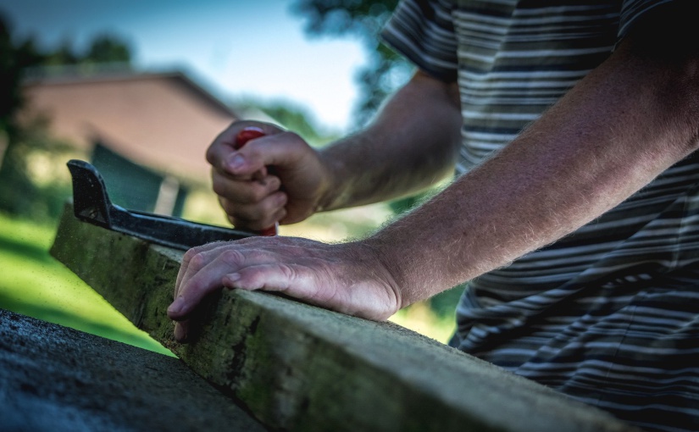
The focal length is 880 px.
What's the depth of the hand plane seen at (135, 220) in this frame? (in cm)
88.9 centimeters
